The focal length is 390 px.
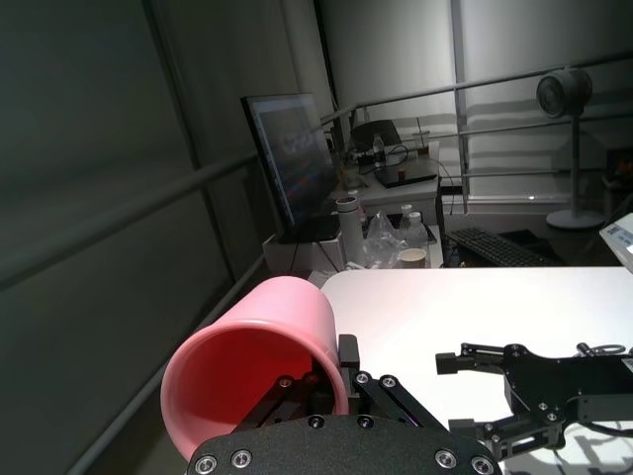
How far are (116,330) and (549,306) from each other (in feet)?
2.991

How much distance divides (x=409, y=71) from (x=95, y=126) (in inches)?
96.52

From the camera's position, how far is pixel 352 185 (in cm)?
162.9

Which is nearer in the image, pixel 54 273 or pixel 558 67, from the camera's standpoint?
pixel 54 273

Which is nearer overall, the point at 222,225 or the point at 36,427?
the point at 36,427

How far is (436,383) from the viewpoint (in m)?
0.478

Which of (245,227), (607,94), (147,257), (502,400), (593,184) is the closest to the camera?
(502,400)

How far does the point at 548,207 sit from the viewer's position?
2778 mm

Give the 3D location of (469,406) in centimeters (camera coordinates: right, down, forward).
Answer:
(17.6, 19.1, 43.4)

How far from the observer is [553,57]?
2445 mm

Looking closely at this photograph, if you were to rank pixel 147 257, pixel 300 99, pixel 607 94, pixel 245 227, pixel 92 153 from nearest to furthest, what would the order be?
pixel 92 153
pixel 147 257
pixel 300 99
pixel 245 227
pixel 607 94

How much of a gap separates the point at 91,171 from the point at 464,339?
875 mm

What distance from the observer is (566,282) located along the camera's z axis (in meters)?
0.622

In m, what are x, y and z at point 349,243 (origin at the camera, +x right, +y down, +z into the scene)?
(0.106, 0.021, 1.140)

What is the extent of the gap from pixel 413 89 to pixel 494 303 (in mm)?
2599

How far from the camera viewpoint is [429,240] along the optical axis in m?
1.236

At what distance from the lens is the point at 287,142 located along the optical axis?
3.619ft

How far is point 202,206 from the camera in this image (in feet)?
4.294

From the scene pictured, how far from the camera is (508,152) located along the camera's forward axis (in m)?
2.784

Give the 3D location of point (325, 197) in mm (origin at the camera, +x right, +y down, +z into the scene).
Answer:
(43, -137, 1348)

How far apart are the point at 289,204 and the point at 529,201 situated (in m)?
2.467

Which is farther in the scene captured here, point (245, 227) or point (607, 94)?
point (607, 94)

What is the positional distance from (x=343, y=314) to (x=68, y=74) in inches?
32.09
